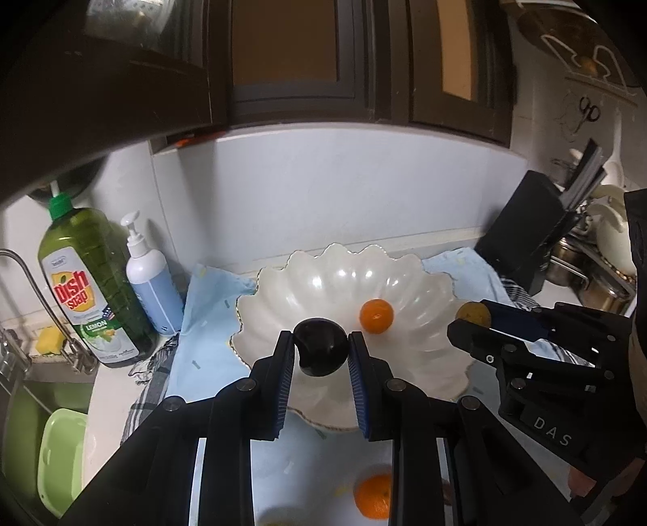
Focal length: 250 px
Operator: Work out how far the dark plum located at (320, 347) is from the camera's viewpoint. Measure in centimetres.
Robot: About 11.0 cm
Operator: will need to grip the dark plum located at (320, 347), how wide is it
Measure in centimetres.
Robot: About 2.4 cm
